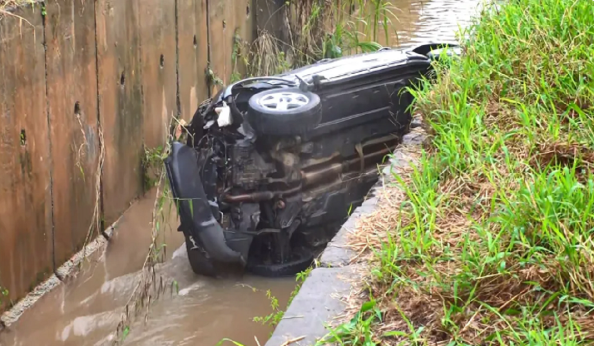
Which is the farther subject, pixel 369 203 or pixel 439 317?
pixel 369 203

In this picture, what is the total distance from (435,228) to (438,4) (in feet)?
37.3

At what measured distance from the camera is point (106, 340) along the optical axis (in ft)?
17.0

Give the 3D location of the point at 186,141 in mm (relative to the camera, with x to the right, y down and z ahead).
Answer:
(-799, -227, 6031)

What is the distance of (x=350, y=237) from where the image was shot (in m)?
3.67

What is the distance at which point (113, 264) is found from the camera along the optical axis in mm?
6008

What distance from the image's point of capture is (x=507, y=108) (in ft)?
14.8

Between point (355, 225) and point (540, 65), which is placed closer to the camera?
point (355, 225)

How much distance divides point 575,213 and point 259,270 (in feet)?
9.53

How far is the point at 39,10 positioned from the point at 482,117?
2829 mm

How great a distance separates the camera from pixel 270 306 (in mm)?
5516

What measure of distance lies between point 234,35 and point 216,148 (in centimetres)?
348

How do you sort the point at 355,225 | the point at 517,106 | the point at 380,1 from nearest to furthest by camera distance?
the point at 355,225 → the point at 517,106 → the point at 380,1

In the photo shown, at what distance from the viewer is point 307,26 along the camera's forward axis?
9094mm

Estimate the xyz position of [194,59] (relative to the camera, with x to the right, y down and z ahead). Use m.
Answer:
(-0.97, -1.08, 7.90)

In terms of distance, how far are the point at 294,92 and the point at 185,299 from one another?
1.58 meters

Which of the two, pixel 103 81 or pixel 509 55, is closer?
pixel 509 55

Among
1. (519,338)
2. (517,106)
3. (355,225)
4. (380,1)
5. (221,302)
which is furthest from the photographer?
(380,1)

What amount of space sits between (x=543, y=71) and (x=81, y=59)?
3093mm

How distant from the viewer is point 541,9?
18.2 feet

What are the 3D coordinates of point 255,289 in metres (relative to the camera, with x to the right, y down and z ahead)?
(-0.28, 0.79, 5.69)

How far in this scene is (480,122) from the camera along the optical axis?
4246 millimetres

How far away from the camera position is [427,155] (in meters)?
4.45
